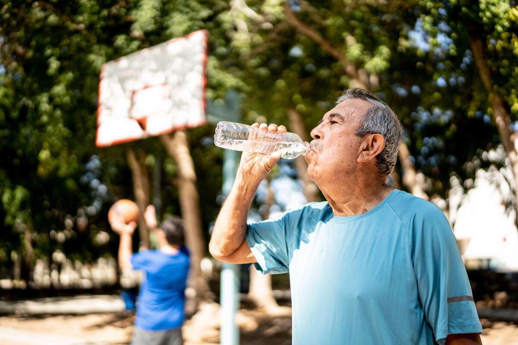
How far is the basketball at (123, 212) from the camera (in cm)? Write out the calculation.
Opposite edges: (108, 212), (139, 212)
Actual size ≈ 28.0 cm
Size in the image = 139 - 108 = 31 px
Focal length ≈ 520 px
Distance from the camera = focal length * actual size / size in the image = 520 * 28.0 / 31 = 469.7 cm
